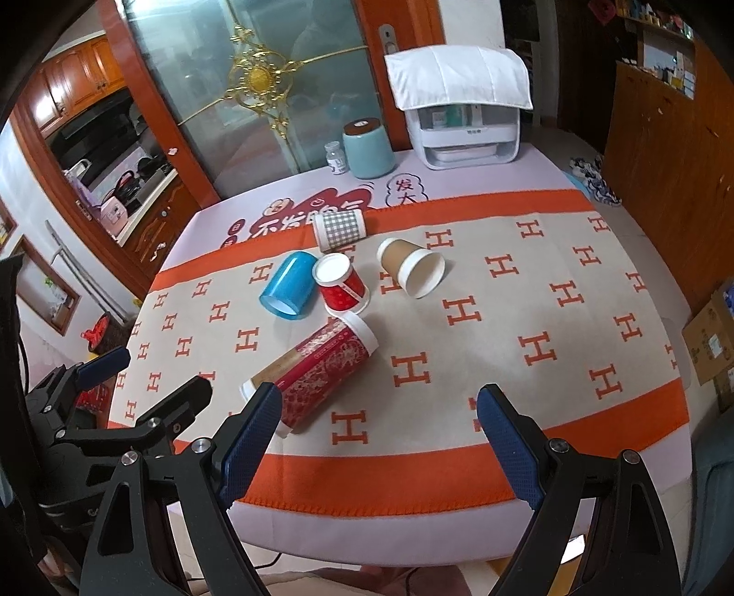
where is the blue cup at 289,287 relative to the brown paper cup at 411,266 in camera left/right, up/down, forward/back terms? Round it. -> left: 7 inches, down: 1 inch, forward: 2 inches
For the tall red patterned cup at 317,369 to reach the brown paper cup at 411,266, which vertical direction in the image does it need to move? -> up
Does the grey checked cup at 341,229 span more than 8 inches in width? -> nope
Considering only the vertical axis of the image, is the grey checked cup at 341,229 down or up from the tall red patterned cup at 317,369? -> up
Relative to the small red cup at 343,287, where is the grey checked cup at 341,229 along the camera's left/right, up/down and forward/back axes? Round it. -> left: 1 inch, up: 4 inches, forward: 4 inches
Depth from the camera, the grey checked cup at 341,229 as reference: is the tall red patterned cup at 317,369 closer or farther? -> closer
